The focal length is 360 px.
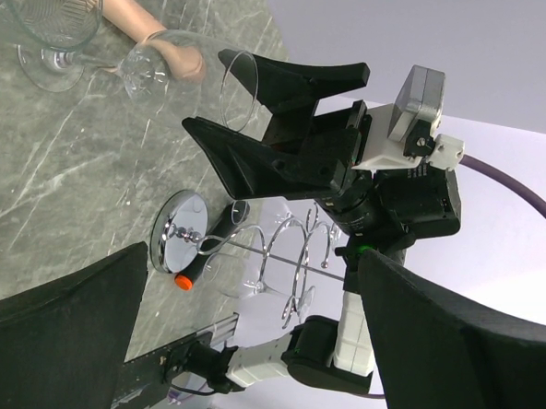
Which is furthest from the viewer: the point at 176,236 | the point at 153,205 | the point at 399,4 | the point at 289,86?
the point at 399,4

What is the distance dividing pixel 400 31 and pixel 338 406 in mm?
936

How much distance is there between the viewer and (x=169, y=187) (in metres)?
0.569

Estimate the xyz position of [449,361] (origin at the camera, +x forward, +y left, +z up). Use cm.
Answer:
(7.4, -3.6, -3.2)

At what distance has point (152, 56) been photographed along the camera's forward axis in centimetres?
26.6

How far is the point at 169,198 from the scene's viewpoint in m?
0.577

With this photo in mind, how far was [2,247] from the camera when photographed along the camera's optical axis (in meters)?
0.331

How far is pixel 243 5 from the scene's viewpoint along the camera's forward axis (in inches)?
25.22

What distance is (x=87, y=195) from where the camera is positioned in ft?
1.357

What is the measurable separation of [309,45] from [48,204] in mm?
687

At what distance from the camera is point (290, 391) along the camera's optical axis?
1018 mm

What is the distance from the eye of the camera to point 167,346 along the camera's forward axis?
2.288 ft

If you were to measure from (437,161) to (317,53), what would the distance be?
0.714 metres

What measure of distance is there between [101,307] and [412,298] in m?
0.089

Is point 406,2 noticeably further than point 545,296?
No

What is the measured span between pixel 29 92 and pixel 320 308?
875 millimetres

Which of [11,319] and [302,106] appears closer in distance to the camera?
[11,319]

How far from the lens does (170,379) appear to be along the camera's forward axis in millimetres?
722

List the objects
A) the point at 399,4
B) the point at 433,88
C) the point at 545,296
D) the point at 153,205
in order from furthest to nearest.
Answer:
the point at 545,296, the point at 399,4, the point at 153,205, the point at 433,88

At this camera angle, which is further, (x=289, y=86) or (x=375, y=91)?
(x=375, y=91)

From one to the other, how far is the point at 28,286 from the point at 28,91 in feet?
0.651

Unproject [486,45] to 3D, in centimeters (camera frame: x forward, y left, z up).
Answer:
(68.1, -39.9, 29.7)

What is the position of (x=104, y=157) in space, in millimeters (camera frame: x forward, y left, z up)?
(425, 200, 55)
